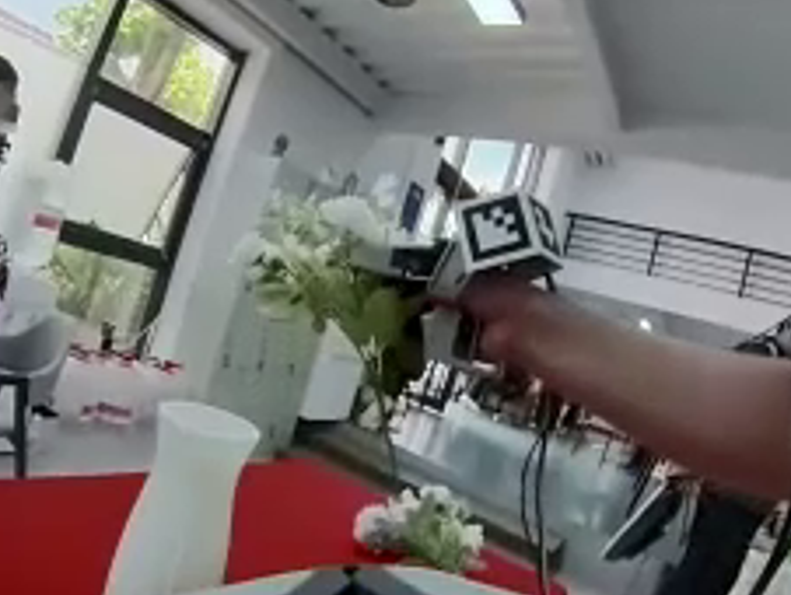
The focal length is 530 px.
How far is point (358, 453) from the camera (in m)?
3.62
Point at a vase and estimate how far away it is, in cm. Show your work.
Pixel: (183, 502)
Endpoints: (138, 502), (230, 527)
Size in pixels = sqrt((230 - 138)^2 + (527 - 502)^2) = 95 px
Physical size ≈ 7.0 cm
Distance from the camera = focal length * physical size / size in pixels = 530 * 7.0 / 95 = 39.1 cm
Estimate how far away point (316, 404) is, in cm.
377.4
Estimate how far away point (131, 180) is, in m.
3.15
